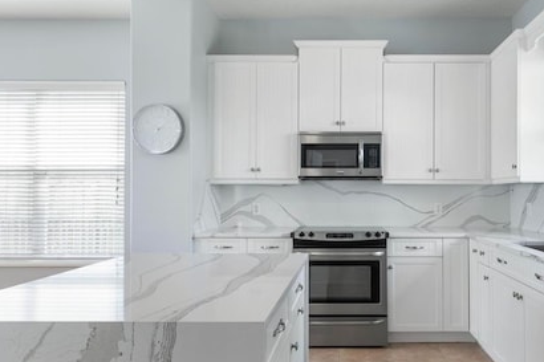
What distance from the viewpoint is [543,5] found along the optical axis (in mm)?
3180

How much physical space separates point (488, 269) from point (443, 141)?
48.3 inches

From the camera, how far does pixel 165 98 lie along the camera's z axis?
3.55m

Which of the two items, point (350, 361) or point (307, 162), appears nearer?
point (350, 361)

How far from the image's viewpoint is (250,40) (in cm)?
425

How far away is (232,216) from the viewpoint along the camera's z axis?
13.9ft

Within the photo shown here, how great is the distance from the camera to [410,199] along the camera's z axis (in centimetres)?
399

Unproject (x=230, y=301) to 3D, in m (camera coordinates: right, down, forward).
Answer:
(-0.12, 0.35, 1.30)

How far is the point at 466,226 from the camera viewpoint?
389 centimetres

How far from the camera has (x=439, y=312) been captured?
335cm

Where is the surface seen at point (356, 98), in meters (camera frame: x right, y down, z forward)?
(0.73, -0.70, 3.72)

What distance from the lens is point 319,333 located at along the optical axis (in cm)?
342

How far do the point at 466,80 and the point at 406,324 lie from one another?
83.1 inches

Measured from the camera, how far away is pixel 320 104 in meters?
3.76

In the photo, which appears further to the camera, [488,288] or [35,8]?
[35,8]

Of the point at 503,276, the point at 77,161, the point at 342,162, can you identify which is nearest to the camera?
the point at 503,276

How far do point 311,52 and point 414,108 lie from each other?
101 cm

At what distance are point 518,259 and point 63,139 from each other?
4.16m

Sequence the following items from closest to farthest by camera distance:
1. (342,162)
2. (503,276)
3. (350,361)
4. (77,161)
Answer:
(503,276) < (350,361) < (342,162) < (77,161)

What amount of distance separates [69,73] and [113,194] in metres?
1.23

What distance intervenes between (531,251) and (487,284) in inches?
31.0

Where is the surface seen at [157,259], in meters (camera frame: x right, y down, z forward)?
(-0.53, 0.37, 2.17)
